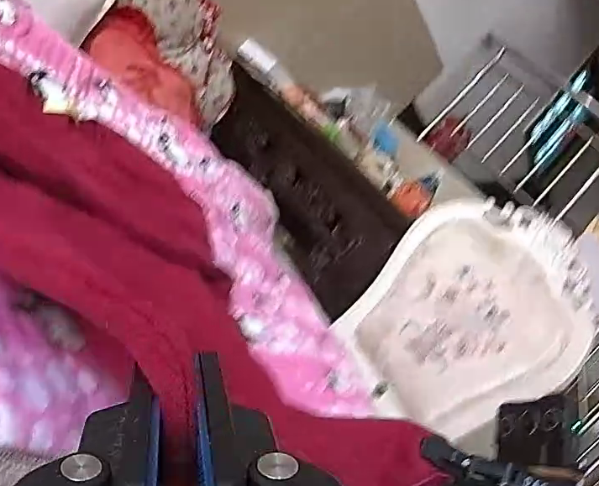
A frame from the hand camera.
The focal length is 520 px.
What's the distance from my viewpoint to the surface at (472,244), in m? 1.03
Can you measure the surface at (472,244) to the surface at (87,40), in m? 0.98
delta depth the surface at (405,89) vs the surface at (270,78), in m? 0.88
